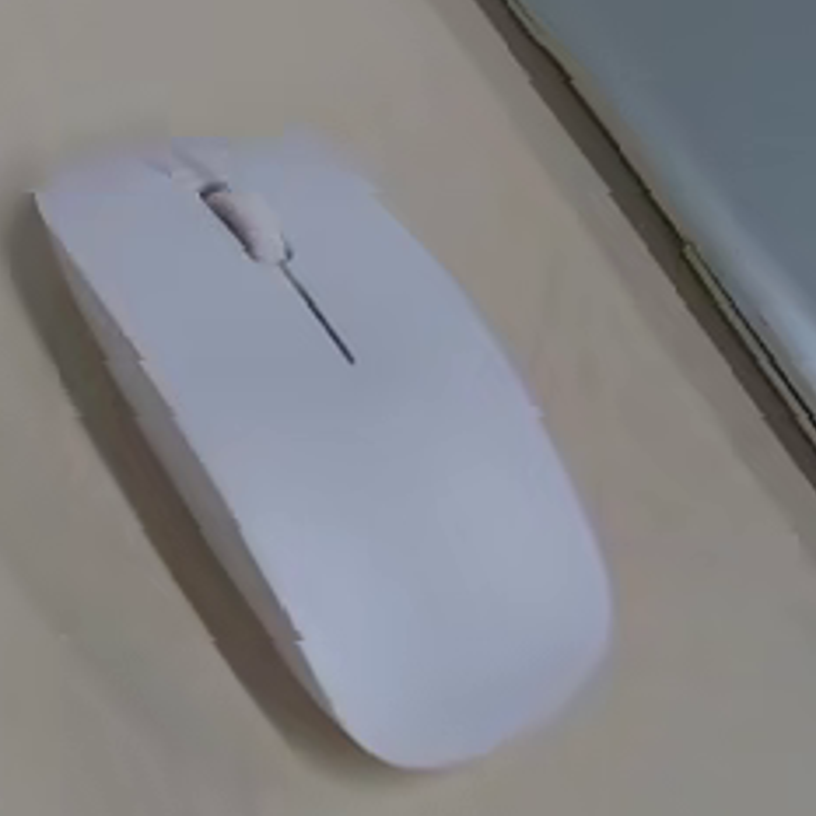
Length of the white mouse (longest side)?
1. 4.2in 2. 2.9in 3. 8.7in 4. 6.0in
Answer: 1
What's the camera depth reading for the white mouse?
1. 82.0in 2. 37.5in 3. 17.2in 4. 7.9in
Answer: 4
